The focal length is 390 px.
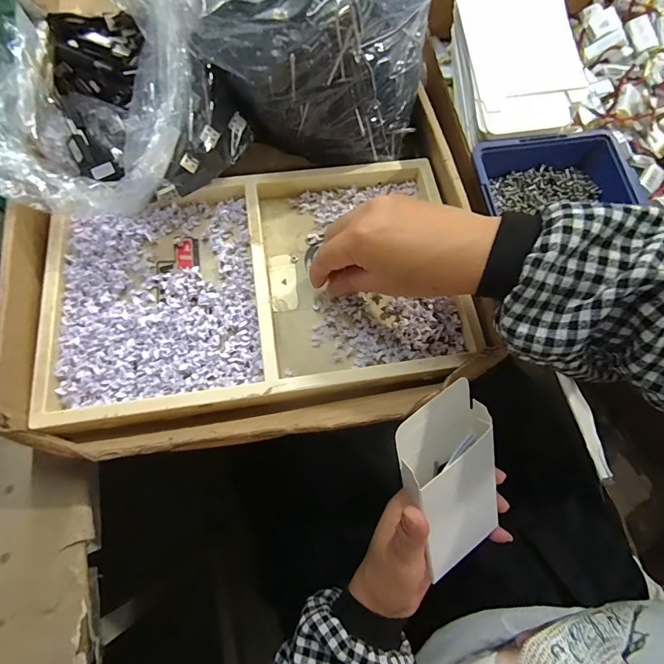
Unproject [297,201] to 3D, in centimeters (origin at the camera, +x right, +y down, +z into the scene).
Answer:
(-3.2, -11.9, 35.7)

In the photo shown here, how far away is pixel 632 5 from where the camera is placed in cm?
40.0

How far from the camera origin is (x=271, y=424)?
27.3cm

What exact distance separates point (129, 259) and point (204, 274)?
6.4cm

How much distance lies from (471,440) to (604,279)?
0.409 feet

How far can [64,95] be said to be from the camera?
34.8cm

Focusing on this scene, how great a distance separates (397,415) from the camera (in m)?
0.273

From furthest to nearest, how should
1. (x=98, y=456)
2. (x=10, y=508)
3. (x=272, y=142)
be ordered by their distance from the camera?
(x=272, y=142) > (x=10, y=508) > (x=98, y=456)

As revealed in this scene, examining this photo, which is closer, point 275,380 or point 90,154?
point 275,380

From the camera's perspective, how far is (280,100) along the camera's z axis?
305 mm

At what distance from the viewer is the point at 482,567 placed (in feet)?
1.358

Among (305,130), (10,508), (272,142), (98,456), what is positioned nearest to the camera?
(98,456)

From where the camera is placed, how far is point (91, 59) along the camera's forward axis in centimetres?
36.5

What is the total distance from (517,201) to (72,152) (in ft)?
1.269

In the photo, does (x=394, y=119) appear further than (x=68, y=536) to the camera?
Yes

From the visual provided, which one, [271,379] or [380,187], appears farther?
[380,187]

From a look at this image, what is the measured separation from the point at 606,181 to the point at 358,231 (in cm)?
23.8

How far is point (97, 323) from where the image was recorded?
0.972 ft

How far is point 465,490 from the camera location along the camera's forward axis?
0.267m

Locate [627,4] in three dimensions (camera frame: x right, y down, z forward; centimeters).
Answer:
(30.1, -33.4, 40.1)

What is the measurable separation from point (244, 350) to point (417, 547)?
0.583 feet

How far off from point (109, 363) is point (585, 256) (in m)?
0.313

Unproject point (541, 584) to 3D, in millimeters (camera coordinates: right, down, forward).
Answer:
(199, 240, 374)
